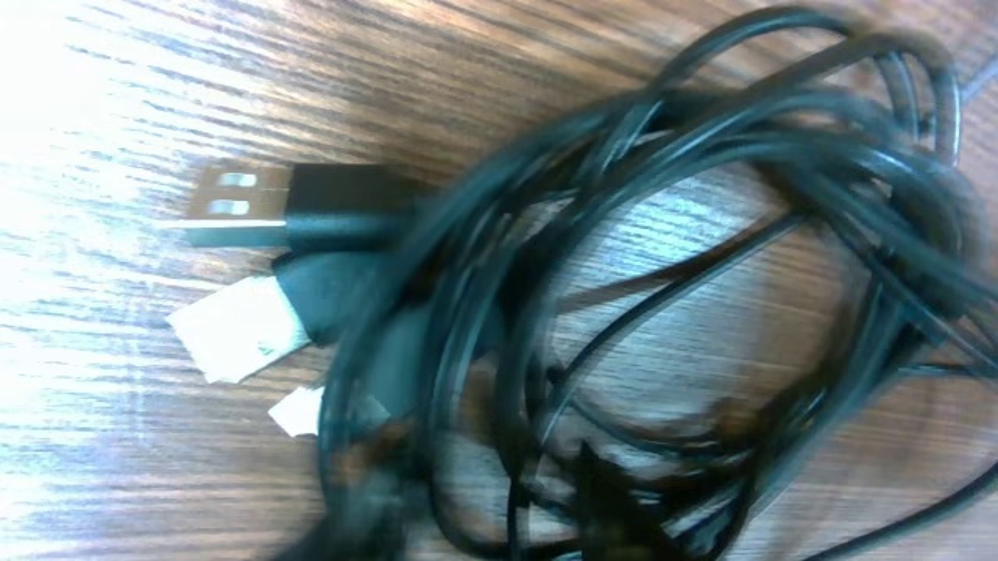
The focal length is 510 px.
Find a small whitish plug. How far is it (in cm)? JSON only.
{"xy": [240, 329], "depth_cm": 8.1}
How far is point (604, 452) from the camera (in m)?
0.115
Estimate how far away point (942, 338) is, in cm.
12.4
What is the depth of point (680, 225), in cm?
10.3
